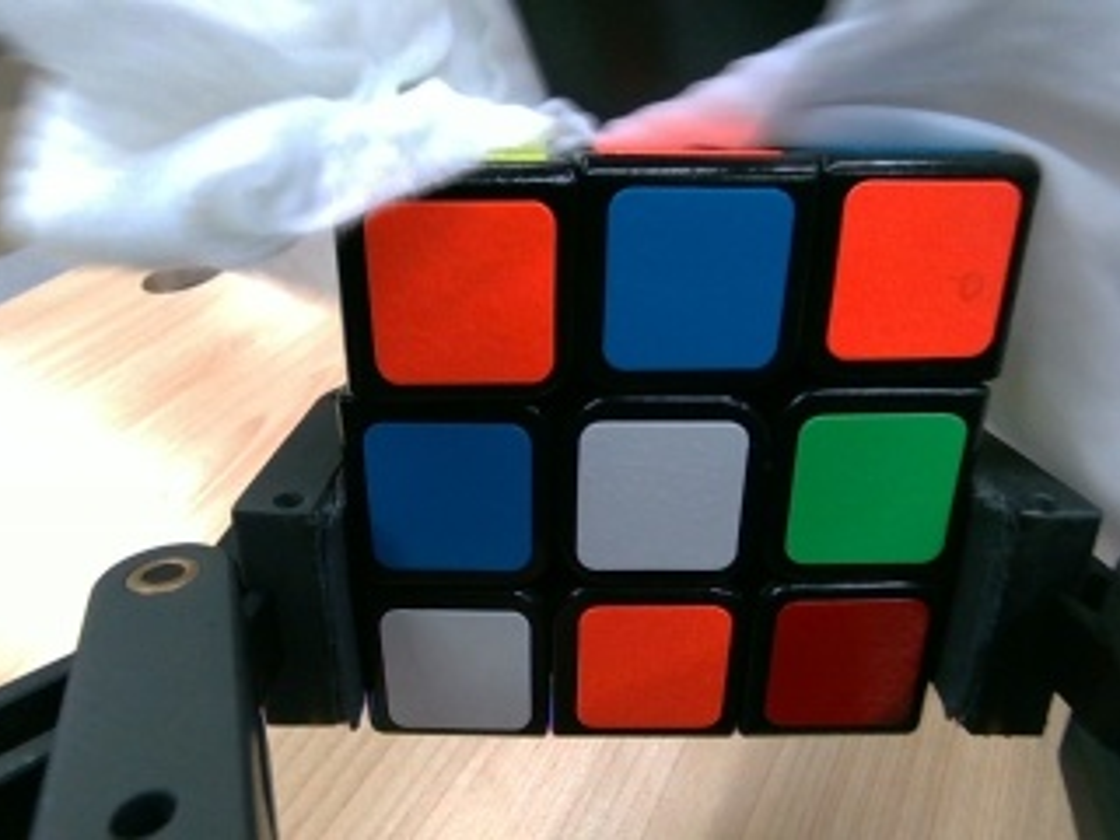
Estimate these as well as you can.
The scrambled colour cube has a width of 6.2 centimeters.
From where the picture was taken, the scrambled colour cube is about 7.5 centimeters away.
